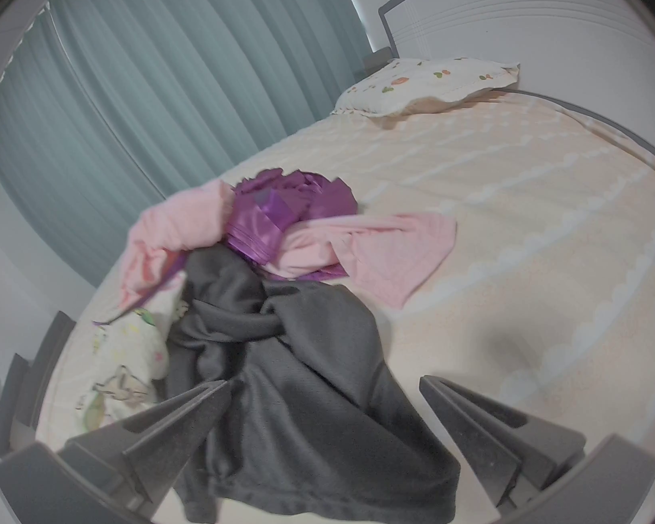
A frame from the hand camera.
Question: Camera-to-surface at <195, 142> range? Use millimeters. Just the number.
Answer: 1118

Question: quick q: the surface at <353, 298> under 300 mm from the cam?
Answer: Yep.

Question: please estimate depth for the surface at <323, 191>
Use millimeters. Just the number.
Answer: 196

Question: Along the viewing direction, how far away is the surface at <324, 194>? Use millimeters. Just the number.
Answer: 196

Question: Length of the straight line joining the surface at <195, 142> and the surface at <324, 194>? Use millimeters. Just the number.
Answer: 1461

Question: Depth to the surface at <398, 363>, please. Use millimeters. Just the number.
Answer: 111

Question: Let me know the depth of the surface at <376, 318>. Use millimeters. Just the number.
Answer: 138

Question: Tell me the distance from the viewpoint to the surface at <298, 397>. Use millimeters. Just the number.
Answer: 104

